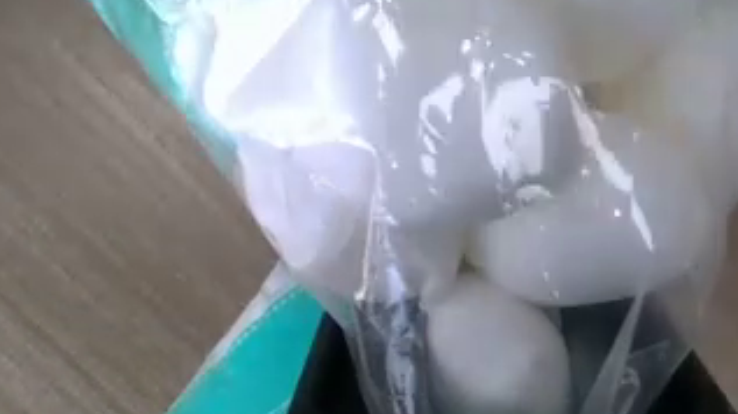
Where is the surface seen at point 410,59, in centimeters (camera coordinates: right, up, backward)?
(0.4, 1.4, -7.2)

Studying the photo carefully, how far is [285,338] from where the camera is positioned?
0.385ft

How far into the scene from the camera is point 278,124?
7.8cm

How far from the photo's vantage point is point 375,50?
7.3 centimetres

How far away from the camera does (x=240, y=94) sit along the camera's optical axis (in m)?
0.081

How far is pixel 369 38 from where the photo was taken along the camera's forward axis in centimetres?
7.3

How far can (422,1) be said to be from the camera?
73 mm

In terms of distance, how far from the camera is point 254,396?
11.3 centimetres

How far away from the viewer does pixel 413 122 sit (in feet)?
0.236

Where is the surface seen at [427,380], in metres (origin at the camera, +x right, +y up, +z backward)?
(0.006, -0.018, -0.079)

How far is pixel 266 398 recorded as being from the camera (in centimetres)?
11.2
